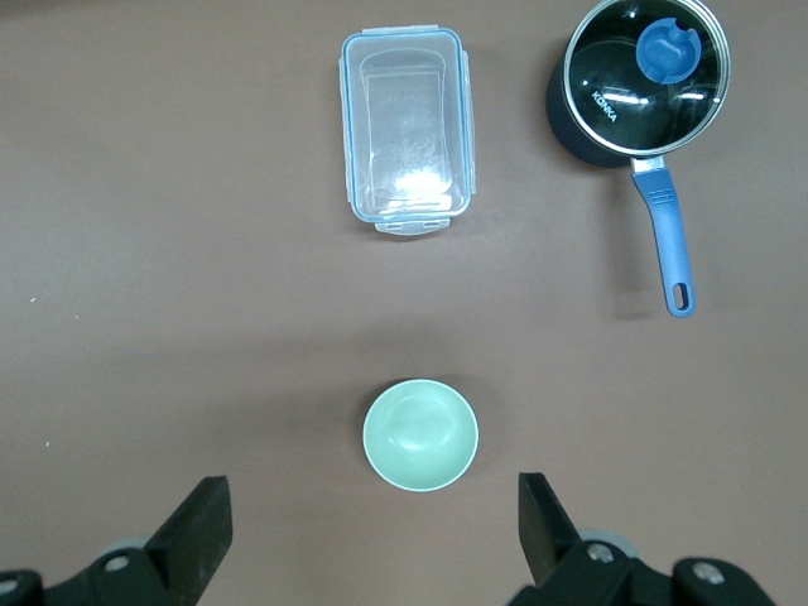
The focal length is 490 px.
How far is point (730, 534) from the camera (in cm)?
62.2
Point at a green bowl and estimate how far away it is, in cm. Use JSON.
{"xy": [419, 436], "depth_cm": 61.4}
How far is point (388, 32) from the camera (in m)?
0.528
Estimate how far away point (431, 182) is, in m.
0.546
